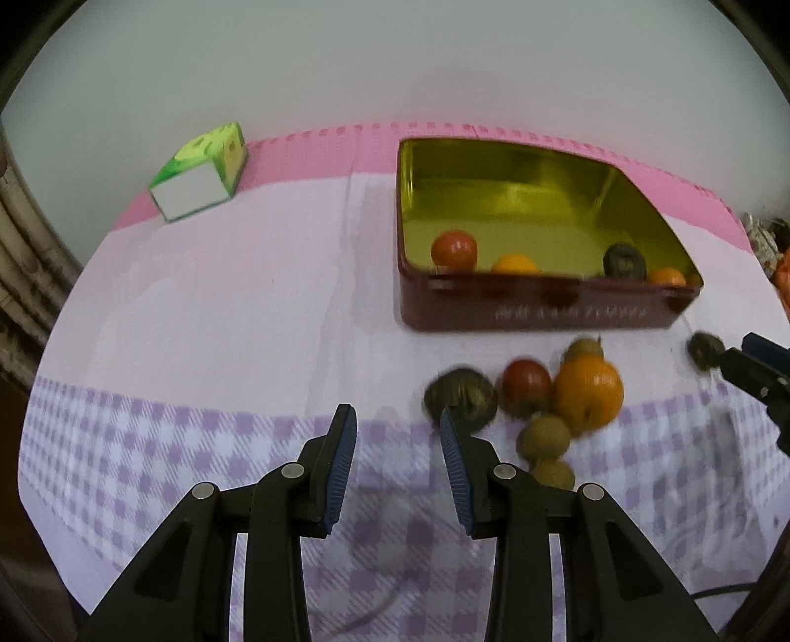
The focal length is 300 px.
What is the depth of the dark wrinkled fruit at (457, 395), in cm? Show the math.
True size ≈ 3.2 cm
Opposite edges: (444, 373), (479, 429)
Size in the image = √((479 − 444)² + (429 − 373)²) = 66 px
Distance from the camera = focal length × true size ÷ size in the image = 300 × 3.2 ÷ 66 = 14.5 cm
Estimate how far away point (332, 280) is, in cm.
20.7
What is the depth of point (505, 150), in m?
0.235
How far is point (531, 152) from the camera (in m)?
0.232
